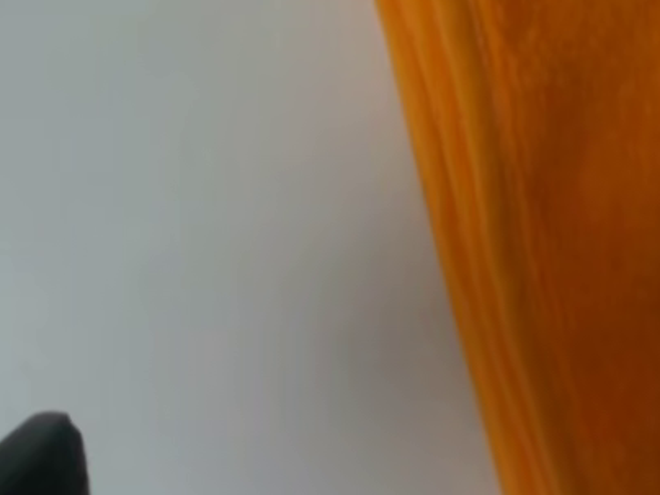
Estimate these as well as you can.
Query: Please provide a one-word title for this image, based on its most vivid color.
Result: Orange
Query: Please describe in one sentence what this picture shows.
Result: The picture is a blurry close-up of an orange, fabric-like item with a ridged edge on a plain pale gray surface, with a dark rounded shape in the lower left corner.
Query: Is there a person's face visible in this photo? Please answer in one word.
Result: No
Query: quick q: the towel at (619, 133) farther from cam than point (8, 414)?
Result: no
